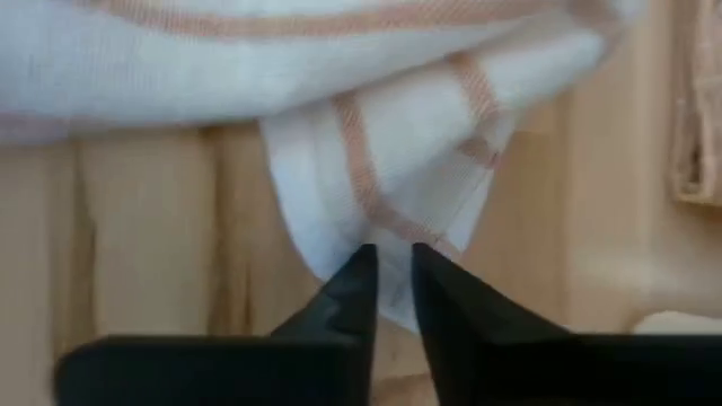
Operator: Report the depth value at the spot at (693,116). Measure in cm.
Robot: 15.8 cm
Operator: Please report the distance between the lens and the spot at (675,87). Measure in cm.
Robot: 16.1 cm
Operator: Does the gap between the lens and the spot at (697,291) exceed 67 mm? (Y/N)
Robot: Y
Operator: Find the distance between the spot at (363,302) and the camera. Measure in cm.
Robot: 7.0 cm
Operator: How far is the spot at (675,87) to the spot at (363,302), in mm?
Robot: 180 mm
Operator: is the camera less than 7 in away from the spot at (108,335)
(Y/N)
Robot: Y
